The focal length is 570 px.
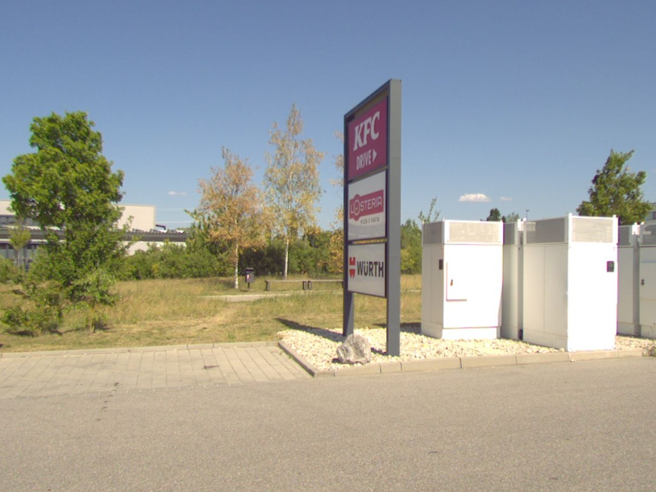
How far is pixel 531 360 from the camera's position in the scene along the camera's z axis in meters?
9.14

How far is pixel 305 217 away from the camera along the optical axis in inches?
1199

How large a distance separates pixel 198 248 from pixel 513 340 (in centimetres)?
2606

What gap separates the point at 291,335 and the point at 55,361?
4438 mm

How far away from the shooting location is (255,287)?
2773 cm

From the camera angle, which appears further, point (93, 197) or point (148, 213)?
point (148, 213)

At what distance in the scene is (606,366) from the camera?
8773 mm

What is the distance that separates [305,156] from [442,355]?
72.9 feet

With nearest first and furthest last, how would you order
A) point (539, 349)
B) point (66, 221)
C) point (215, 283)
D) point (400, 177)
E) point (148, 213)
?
point (400, 177), point (539, 349), point (66, 221), point (215, 283), point (148, 213)

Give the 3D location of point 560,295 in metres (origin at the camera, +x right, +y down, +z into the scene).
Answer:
(3.98, 0.83, 9.76)

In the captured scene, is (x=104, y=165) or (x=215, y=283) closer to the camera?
(x=104, y=165)

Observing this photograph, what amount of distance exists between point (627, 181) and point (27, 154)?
70.1 feet

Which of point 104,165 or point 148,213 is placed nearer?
point 104,165

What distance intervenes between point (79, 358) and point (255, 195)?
1801 centimetres

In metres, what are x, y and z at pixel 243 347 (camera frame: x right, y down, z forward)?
(-1.57, 1.82, 10.54)

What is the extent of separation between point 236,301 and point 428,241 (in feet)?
34.5

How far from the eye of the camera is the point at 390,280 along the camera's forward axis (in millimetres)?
8918

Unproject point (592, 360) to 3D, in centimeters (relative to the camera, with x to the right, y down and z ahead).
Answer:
(431, 182, 926)

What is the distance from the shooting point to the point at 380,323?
13996 mm

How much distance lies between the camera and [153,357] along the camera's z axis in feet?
32.1

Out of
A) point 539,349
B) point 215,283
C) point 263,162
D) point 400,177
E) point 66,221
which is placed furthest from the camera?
point 215,283

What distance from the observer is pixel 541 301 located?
1027 cm

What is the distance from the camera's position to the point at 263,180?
30.0 m
